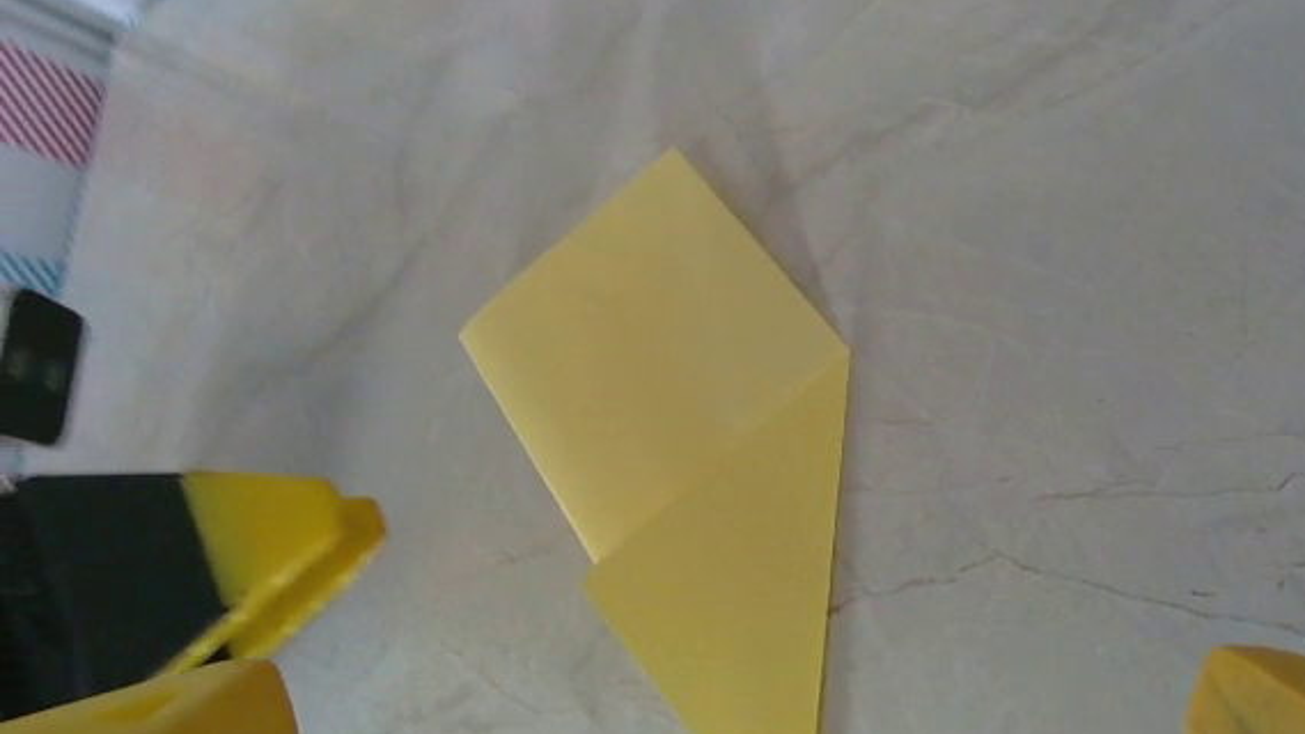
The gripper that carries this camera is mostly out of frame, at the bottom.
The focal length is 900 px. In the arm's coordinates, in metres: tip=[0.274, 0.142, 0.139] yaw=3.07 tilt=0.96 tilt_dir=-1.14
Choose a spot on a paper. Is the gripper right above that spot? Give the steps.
Paper: pixel (691, 478)
Going straight down, the gripper lands at: (1074, 693)
Error right in the picture ≈ -0.092 m
Error up in the picture ≈ 0.058 m
Picture right, in the arm's axes = (cos(yaw), sin(yaw)) = (cos(3.07), sin(3.07)) = (-0.997, 0.072)
Picture up, in the arm's axes = (-sin(yaw), cos(yaw)) = (-0.072, -0.997)
Move = error right × picture right + error up × picture up = -0.092 × (-0.997, 0.072) + 0.058 × (-0.072, -0.997) = (0.088, -0.064) m
New position = tip + move = (0.274, 0.142) + (0.088, -0.064) = (0.362, 0.078) m
Distance to move = √(0.088² + (-0.064)²) = 0.109 m
Lined up (within 0.02 m)? 0.109 ≥ 0.02, so no
